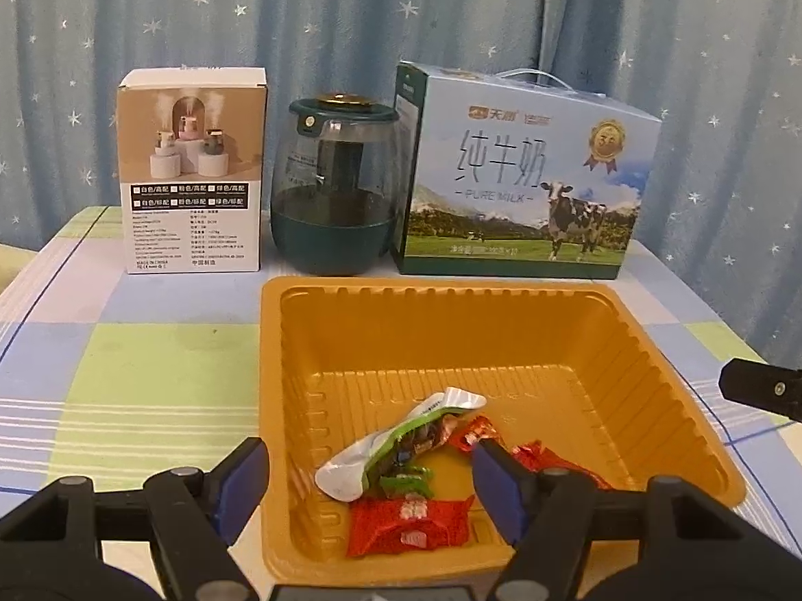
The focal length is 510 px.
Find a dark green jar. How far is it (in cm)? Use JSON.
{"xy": [338, 166], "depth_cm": 43.6}
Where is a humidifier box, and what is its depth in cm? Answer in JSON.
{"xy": [189, 129], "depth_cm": 40.2}
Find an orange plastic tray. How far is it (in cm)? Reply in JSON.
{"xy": [566, 370], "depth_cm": 40.1}
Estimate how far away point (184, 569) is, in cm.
6.4
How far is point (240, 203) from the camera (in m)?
0.451
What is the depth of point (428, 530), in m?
0.247
